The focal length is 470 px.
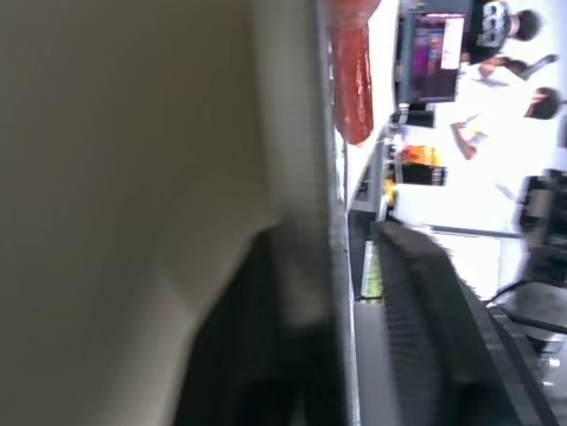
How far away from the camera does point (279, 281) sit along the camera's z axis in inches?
2.91

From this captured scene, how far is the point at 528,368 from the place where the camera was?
61mm

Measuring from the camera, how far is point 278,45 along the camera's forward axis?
0.07 meters

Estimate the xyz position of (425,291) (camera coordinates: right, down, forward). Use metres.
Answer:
(0.021, 0.012, 0.069)

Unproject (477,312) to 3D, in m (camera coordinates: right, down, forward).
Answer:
(0.028, 0.014, 0.067)

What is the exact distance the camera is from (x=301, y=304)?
2.93 inches

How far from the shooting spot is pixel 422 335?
67mm

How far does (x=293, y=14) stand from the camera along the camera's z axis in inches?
2.65

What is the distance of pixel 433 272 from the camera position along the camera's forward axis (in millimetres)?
71

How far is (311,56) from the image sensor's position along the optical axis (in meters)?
0.07

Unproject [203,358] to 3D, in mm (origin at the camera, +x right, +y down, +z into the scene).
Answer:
(-11, 20, 66)

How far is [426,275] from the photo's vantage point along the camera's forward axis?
71 millimetres
